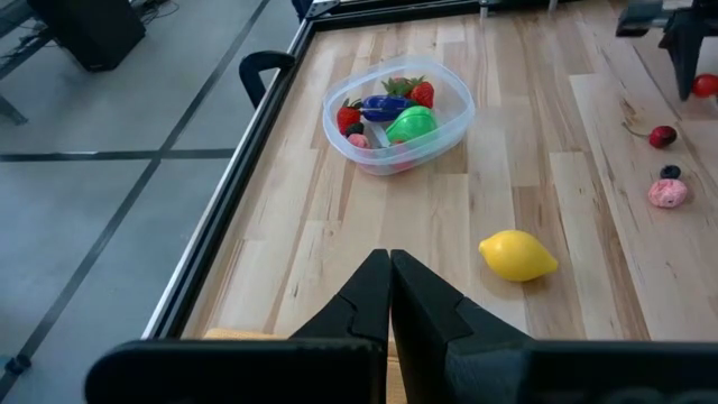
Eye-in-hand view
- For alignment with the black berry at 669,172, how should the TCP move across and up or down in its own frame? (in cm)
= right: 30.1 / down: 3.7
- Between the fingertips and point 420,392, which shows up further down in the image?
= point 420,392
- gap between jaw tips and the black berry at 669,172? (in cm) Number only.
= 39.9
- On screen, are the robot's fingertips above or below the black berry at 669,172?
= below
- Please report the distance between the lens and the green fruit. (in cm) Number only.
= 42.5
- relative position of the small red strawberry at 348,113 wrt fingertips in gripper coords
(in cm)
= left: 3.0 / up: 0.5 / forward: 40.9
